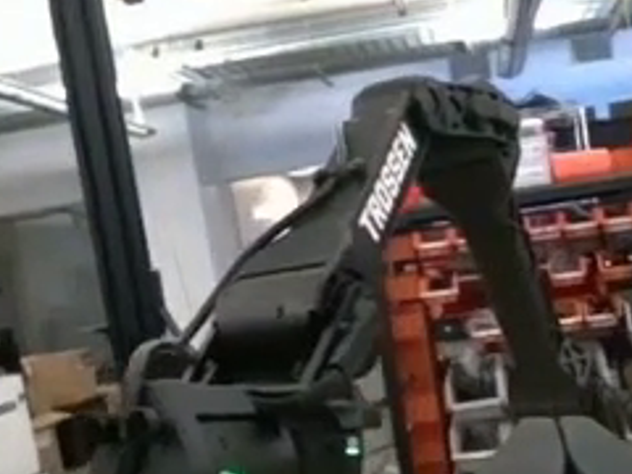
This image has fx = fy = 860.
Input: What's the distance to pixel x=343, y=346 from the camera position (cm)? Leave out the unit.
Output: 39.6
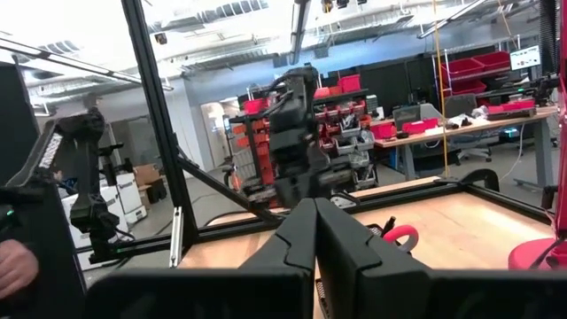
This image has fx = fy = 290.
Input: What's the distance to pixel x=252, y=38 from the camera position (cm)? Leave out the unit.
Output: 460.3
